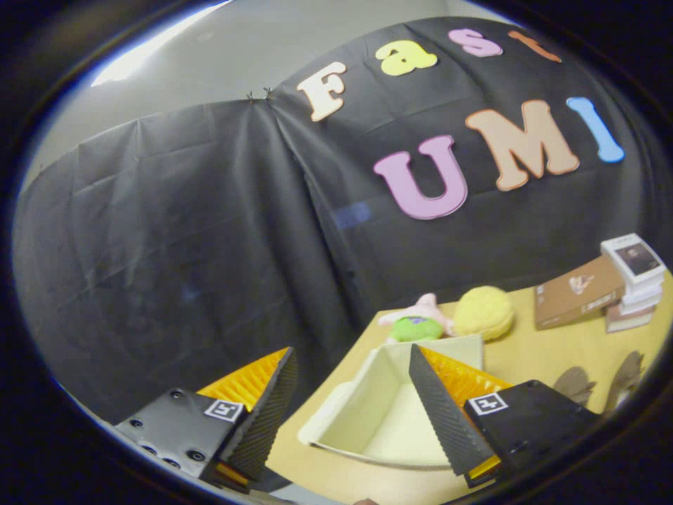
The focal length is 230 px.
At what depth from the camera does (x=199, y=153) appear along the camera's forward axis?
0.75 m

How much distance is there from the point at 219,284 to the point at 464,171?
37.27 inches

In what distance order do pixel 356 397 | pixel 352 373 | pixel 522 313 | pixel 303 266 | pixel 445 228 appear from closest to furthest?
pixel 356 397
pixel 522 313
pixel 352 373
pixel 445 228
pixel 303 266

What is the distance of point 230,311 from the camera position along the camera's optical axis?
0.70 metres

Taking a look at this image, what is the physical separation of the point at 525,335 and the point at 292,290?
79.4 cm

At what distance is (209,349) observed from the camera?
0.61 metres

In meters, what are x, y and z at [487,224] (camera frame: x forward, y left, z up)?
(0.681, -0.528, 0.121)

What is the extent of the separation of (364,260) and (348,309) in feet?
0.82

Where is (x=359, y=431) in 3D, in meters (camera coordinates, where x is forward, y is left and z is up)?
(0.310, -0.035, -0.395)

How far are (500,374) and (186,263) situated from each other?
3.080 feet

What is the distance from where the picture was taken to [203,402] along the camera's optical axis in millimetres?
61

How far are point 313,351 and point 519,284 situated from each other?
33.74 inches

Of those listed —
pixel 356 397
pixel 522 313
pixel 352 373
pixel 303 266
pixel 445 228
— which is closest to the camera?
pixel 356 397

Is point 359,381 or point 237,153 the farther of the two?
point 237,153

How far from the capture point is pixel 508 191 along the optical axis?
596 millimetres

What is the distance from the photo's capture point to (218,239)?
29.10 inches

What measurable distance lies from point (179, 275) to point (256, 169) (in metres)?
0.58

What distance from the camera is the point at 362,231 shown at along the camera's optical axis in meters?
0.97

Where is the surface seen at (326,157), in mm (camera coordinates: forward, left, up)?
(950, 52, 487)

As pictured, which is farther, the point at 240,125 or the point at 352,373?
the point at 240,125

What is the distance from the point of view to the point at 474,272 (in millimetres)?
756

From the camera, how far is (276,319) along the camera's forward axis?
780 millimetres
